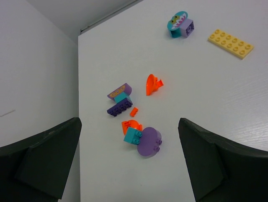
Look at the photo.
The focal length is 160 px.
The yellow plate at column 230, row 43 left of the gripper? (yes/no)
No
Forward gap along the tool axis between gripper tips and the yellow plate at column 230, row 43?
Still 262 mm.
